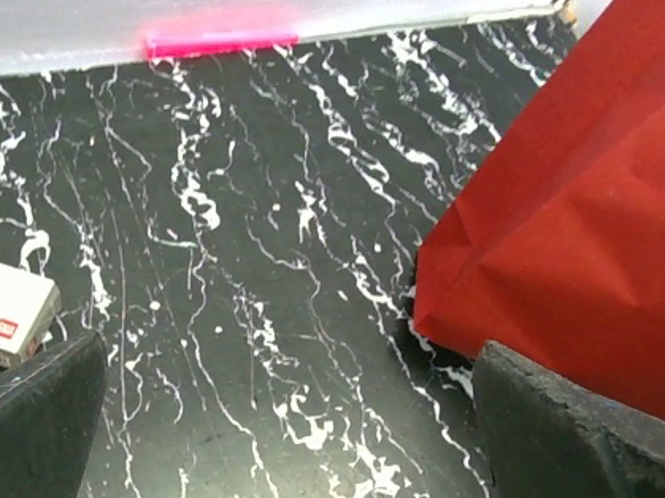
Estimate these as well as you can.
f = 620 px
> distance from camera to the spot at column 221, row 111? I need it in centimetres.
Depth: 56.7 cm.
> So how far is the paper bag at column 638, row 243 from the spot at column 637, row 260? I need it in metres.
approx 0.010 m
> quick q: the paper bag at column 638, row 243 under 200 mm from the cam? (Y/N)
N.
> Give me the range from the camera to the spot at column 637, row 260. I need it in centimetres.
Maybe 34.6 cm.
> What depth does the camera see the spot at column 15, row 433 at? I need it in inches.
3.9 in from the camera.
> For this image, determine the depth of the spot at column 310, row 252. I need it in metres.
Estimated at 0.501 m.
